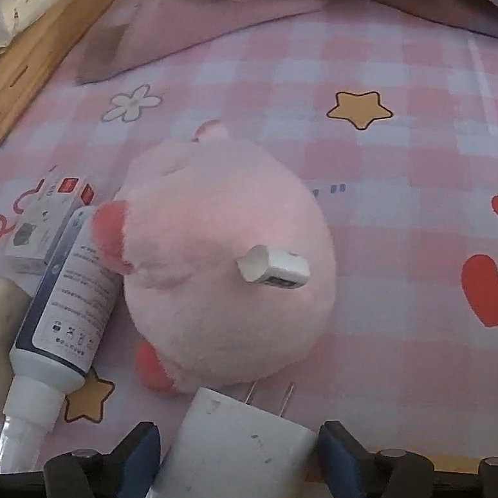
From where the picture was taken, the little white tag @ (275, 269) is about 10.9 cm away.
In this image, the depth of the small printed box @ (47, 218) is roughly 22.7 cm.
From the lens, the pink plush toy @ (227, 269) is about 12.7 cm away.
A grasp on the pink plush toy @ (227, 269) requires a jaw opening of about 6.4 cm.
